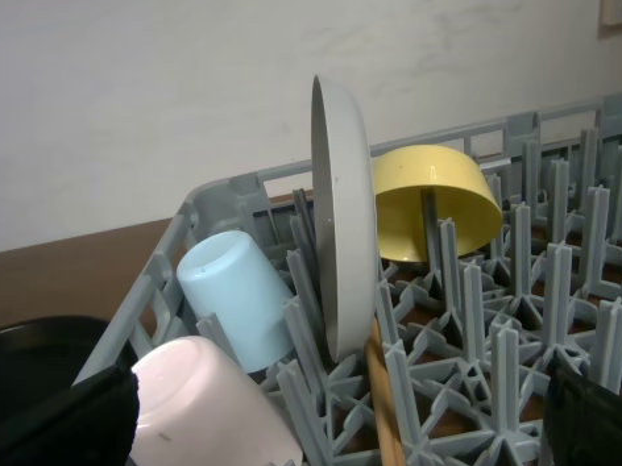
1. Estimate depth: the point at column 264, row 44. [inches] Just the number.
21.6
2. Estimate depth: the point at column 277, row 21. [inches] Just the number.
21.1
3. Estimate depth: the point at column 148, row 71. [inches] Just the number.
22.5
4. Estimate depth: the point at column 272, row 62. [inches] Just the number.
22.0
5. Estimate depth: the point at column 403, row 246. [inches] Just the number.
15.2
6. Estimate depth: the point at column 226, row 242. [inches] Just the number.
12.1
